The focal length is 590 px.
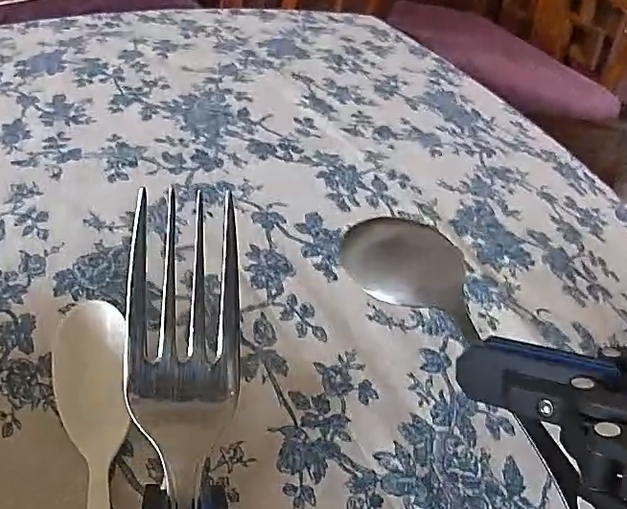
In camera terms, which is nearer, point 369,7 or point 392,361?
point 392,361

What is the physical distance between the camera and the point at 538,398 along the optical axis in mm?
164

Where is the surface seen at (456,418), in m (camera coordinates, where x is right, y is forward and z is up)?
(0.063, 0.239, -0.066)

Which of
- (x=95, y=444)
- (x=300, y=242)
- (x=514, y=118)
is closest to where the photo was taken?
(x=95, y=444)

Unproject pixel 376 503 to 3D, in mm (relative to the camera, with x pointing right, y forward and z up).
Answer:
(25, 199, -88)

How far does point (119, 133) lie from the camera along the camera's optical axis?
0.374 m

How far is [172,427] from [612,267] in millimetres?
339

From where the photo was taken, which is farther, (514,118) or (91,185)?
(514,118)

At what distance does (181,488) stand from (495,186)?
13.84 inches

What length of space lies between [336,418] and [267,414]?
28mm

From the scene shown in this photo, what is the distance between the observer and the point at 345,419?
22.7cm

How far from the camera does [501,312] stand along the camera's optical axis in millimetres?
303

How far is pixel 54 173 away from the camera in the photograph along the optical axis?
320 millimetres

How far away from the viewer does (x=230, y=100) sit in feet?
1.444

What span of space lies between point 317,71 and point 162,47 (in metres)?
0.144

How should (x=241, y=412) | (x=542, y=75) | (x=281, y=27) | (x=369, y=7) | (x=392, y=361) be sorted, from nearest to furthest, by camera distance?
(x=241, y=412) → (x=392, y=361) → (x=281, y=27) → (x=369, y=7) → (x=542, y=75)

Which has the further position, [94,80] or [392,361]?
[94,80]

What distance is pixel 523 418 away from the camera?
0.182 m

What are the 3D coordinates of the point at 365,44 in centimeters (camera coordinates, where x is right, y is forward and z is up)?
(6.5, 62.9, 23.3)

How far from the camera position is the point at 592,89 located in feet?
3.614

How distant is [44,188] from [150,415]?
0.716 feet

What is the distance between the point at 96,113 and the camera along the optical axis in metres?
0.394

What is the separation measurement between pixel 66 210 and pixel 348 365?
6.70 inches
